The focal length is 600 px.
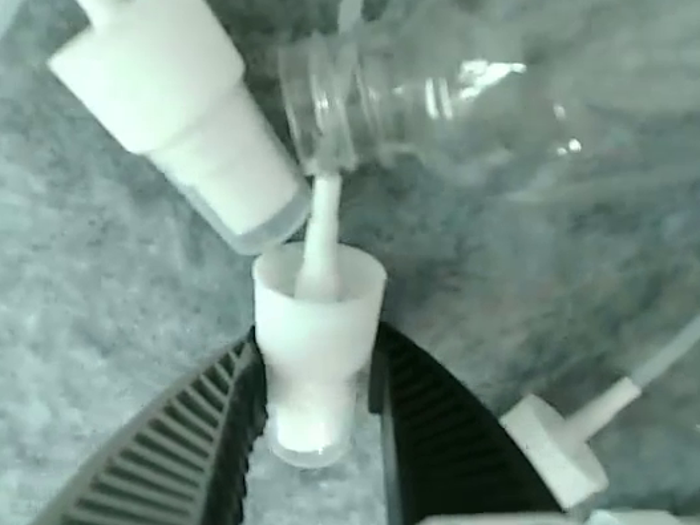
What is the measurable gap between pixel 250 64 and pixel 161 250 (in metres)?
0.039

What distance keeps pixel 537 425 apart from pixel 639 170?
0.175 ft

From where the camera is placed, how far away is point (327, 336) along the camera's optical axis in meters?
0.100

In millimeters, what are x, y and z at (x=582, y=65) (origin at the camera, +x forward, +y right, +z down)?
(104, 39, -33)

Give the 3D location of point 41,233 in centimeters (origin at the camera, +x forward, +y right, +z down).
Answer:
(11.2, -5.8, -0.5)

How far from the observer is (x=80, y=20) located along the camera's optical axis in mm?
96

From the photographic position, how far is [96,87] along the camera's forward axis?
81 mm

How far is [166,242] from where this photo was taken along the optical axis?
0.114 m

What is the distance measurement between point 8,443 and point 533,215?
0.124 metres

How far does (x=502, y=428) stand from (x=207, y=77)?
2.67 inches

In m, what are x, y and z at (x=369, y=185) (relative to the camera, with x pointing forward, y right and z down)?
(0.110, 0.004, -0.014)

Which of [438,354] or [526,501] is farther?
[438,354]

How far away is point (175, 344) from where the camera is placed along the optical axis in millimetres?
123

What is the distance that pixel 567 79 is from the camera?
104mm

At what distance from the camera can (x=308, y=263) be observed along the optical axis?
9.9 cm

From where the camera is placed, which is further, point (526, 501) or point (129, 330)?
point (129, 330)

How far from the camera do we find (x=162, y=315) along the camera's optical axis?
4.74 inches

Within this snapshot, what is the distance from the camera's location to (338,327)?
0.100m

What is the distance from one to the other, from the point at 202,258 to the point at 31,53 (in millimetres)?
44

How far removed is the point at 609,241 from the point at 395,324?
44mm

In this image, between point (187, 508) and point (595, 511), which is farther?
point (595, 511)
